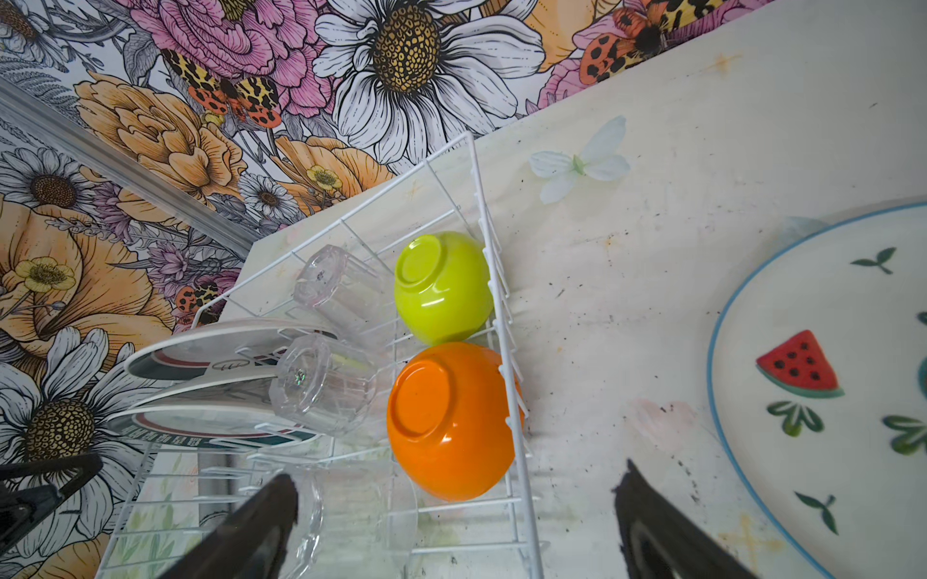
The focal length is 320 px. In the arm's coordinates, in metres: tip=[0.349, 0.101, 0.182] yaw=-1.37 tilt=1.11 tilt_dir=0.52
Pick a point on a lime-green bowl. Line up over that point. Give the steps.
Lime-green bowl: pixel (442, 270)
Where the gripper would land: (588, 505)
Offset right in the picture ≈ -0.069 m
Offset up in the picture ≈ 0.164 m
Picture right, in the arm's axes = (cos(yaw), sin(yaw)) = (cos(-1.37), sin(-1.37)) = (0.199, -0.980)
Picture up, in the arm's axes = (-sin(yaw), cos(yaw)) = (0.980, 0.199)
Move = offset right * picture right + offset up * picture up = -0.069 * (0.199, -0.980) + 0.164 * (0.980, 0.199) = (0.147, 0.100) m
New position = tip + move = (0.349, 0.101) + (0.147, 0.100) = (0.496, 0.201) m
Length of the move = sqrt(0.147^2 + 0.100^2) = 0.178 m
Lined up already (within 0.02 m)? 0.178 >= 0.02, so no
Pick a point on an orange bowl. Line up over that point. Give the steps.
Orange bowl: pixel (449, 403)
Where the gripper would land: (588, 505)
Offset right in the picture ≈ -0.060 m
Offset up in the picture ≈ 0.055 m
Picture right, in the arm's axes = (cos(yaw), sin(yaw)) = (cos(-1.37), sin(-1.37)) = (0.199, -0.980)
Picture up, in the arm's axes = (-sin(yaw), cos(yaw)) = (0.980, 0.199)
Move = offset right * picture right + offset up * picture up = -0.060 * (0.199, -0.980) + 0.055 * (0.980, 0.199) = (0.042, 0.070) m
New position = tip + move = (0.349, 0.101) + (0.042, 0.070) = (0.391, 0.171) m
Length of the move = sqrt(0.042^2 + 0.070^2) = 0.082 m
Lined up already (within 0.02 m)? 0.082 >= 0.02, so no
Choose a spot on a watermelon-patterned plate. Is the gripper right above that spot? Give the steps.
Watermelon-patterned plate: pixel (819, 340)
Where the gripper would land: (588, 505)
Offset right in the picture ≈ 0.148 m
Offset up in the picture ≈ 0.074 m
Picture right, in the arm's axes = (cos(yaw), sin(yaw)) = (cos(-1.37), sin(-1.37)) = (0.199, -0.980)
Picture up, in the arm's axes = (-sin(yaw), cos(yaw)) = (0.980, 0.199)
Move = offset right * picture right + offset up * picture up = 0.148 * (0.199, -0.980) + 0.074 * (0.980, 0.199) = (0.102, -0.130) m
New position = tip + move = (0.349, 0.101) + (0.102, -0.130) = (0.451, -0.029) m
Length of the move = sqrt(0.102^2 + (-0.130)^2) = 0.165 m
Lined up (within 0.02 m)? 0.165 >= 0.02, so no
